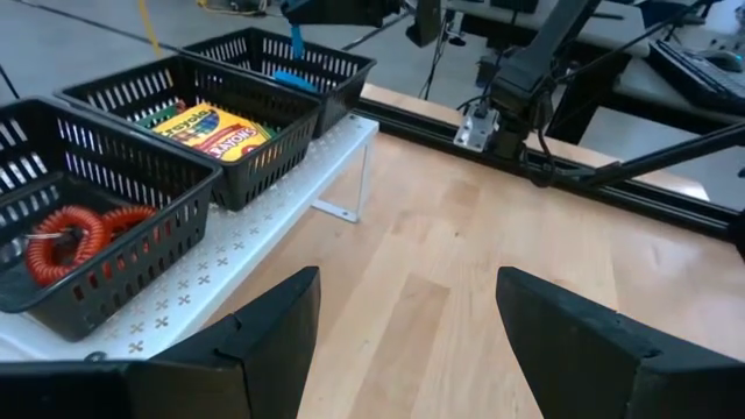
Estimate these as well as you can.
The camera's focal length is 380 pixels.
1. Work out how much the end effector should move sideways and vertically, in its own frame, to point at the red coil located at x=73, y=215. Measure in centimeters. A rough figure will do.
To line the gripper up with the red coil located at x=73, y=215 in its own frame, it should move 19 centimeters to the left and 2 centimeters down.
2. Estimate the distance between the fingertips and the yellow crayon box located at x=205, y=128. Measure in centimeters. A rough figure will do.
I'd put it at 25 centimeters.
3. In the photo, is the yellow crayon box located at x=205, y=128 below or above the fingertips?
The yellow crayon box located at x=205, y=128 appears above the fingertips in the photo.
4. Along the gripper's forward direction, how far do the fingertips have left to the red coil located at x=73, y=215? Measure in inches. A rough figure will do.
About 4 inches, forward only.
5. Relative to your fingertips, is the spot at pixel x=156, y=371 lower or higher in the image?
In the image, the spot at pixel x=156, y=371 appears lower than the fingertips.
